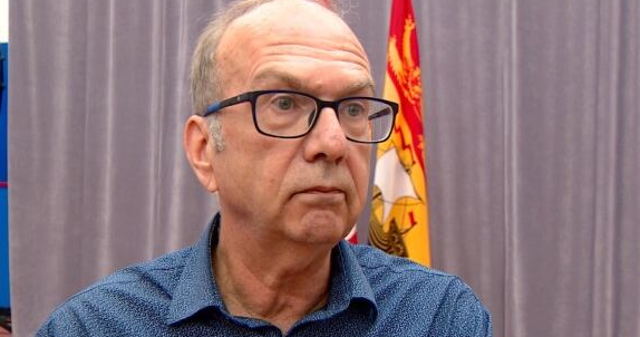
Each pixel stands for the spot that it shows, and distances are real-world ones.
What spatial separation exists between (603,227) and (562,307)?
0.38 m

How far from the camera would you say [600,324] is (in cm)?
307

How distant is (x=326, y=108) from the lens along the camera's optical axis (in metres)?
1.06

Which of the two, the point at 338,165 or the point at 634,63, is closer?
the point at 338,165

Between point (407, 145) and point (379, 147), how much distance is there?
11 centimetres

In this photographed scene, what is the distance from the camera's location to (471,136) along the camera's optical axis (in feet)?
10.5

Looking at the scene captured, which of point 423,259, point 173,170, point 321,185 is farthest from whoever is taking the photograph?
point 173,170

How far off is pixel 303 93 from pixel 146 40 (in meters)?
2.64

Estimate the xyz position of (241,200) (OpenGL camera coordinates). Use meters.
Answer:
(-0.12, -0.05, -1.11)

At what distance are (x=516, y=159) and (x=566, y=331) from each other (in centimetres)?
76

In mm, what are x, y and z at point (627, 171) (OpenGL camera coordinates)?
(1255, -12, -3055)

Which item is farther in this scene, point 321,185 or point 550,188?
point 550,188

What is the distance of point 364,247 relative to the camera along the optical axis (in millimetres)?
1329

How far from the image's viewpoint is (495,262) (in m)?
3.21

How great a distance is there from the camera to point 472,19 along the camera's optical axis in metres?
3.20

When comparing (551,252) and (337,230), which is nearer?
(337,230)

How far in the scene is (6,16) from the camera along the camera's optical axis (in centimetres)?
466

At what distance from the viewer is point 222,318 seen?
1.06 m

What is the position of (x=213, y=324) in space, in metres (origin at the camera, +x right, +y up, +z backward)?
(-0.15, -0.22, -1.06)

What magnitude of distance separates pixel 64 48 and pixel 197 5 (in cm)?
70

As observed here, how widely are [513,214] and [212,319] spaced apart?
2.28m

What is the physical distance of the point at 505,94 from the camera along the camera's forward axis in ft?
10.4

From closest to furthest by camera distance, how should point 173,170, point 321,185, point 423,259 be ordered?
point 321,185
point 423,259
point 173,170
